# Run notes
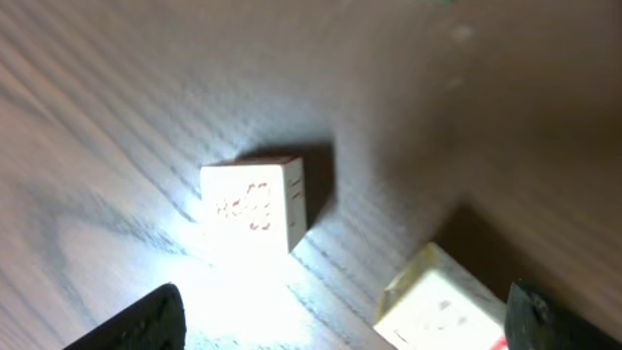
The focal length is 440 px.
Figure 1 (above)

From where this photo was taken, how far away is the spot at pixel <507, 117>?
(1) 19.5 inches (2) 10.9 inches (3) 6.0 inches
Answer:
3
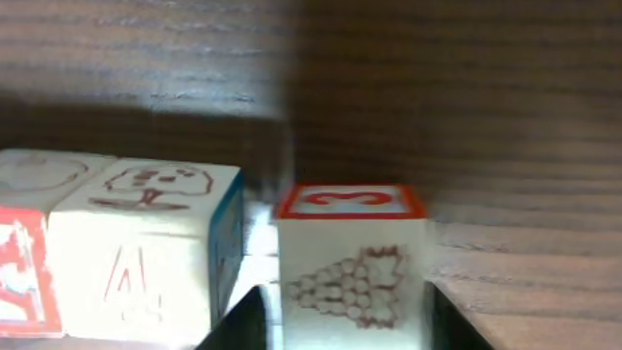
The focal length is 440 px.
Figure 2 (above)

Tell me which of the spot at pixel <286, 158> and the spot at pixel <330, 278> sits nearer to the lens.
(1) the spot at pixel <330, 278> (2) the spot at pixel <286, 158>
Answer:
1
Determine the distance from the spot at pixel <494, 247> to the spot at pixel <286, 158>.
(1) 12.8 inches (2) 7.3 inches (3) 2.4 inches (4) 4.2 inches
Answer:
3
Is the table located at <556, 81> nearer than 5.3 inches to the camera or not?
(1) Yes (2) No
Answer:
1
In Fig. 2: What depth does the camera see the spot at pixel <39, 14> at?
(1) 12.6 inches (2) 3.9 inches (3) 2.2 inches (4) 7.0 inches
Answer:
2
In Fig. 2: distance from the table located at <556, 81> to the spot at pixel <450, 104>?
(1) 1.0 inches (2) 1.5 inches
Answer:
1
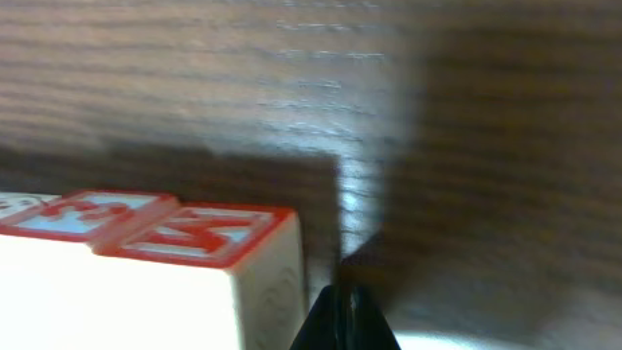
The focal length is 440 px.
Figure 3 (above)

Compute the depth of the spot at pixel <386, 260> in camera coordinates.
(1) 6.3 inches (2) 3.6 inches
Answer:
2
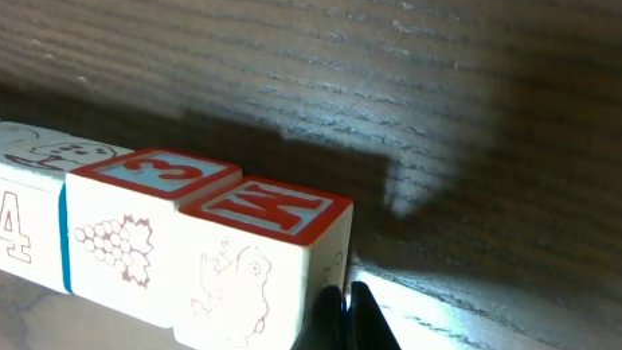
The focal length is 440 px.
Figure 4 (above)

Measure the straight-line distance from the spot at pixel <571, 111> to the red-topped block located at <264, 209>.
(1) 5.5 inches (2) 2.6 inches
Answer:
2
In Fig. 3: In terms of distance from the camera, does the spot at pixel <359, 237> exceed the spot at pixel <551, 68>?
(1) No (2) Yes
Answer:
2
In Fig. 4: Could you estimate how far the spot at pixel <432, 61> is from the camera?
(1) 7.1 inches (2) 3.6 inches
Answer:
2
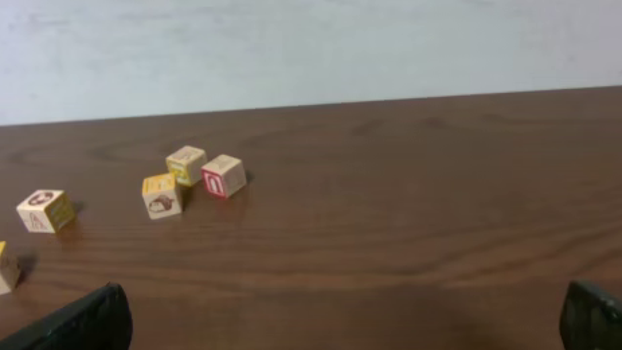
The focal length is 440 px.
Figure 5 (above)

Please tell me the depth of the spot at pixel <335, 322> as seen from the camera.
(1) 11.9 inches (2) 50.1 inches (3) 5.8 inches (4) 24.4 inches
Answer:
1
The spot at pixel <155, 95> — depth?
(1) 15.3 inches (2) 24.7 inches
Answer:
2
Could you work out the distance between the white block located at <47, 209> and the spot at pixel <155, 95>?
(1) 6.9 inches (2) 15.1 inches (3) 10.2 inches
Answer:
3
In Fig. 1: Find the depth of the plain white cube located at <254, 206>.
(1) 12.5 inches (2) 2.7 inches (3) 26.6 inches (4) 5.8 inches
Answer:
4
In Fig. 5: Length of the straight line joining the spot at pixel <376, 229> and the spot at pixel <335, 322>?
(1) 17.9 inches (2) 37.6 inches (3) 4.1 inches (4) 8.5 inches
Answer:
3
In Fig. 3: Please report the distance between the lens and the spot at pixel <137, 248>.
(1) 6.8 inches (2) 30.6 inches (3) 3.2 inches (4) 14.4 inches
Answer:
3
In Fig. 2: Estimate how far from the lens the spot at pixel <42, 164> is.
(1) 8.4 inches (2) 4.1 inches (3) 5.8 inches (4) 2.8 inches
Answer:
2
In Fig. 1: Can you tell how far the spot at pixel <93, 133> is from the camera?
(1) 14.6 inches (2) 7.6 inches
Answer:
2
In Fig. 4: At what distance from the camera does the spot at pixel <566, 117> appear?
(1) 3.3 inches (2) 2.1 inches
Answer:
1
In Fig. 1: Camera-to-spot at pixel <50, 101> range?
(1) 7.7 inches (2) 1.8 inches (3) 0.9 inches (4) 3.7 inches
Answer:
1
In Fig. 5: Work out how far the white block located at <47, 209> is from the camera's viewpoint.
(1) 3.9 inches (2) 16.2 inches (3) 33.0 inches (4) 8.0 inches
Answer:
2
